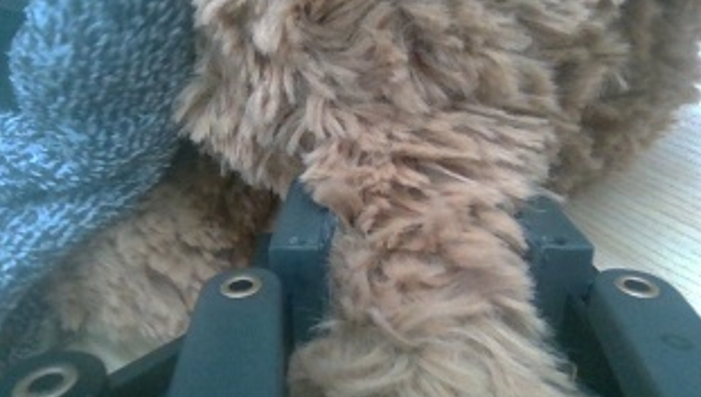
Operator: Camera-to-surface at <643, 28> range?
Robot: About 3.1 inches from the camera.
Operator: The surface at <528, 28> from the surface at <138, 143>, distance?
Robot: I get 2.7 inches.
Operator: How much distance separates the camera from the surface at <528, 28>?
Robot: That's 2.9 inches.
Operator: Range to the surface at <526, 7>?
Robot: That's 2.8 inches.
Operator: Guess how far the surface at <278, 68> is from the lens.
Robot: Its depth is about 3.0 inches.
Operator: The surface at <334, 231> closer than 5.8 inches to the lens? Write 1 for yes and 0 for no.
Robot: 1
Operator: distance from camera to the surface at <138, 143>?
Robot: Around 3.4 inches.
